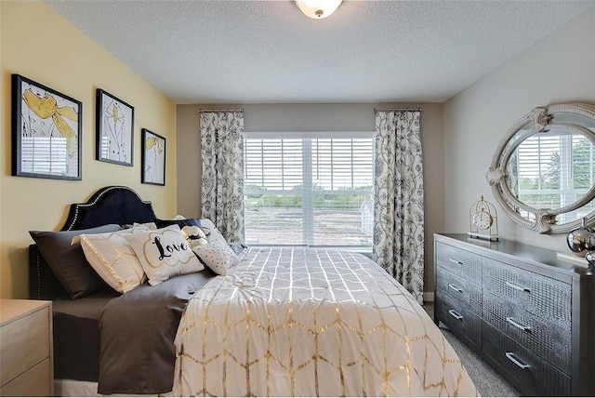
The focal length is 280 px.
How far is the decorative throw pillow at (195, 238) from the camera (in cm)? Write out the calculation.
Edges: (186, 225), (198, 246)
True span ≈ 19.6 cm
Span in pixels = √((198 − 186)² + (246 − 225)²) = 24 px
Depth = focal length × true span ÷ span in pixels = 280 × 19.6 ÷ 24 = 228.7 cm
